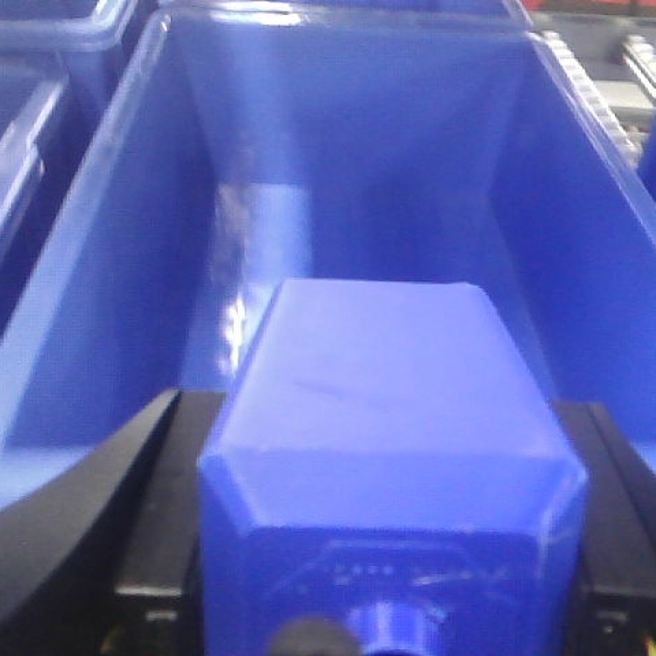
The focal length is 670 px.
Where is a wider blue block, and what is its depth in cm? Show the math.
Position in the image: (395, 477)
Edges: (201, 468), (581, 468)
Apparent size = 581 - 201 = 380 px
True size: about 4.1 cm
Depth = focal length * true size / apparent size = 670 * 4.1 / 380 = 7.2 cm
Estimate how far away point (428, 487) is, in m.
0.071
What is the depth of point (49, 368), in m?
0.310
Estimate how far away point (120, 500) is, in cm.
8.4
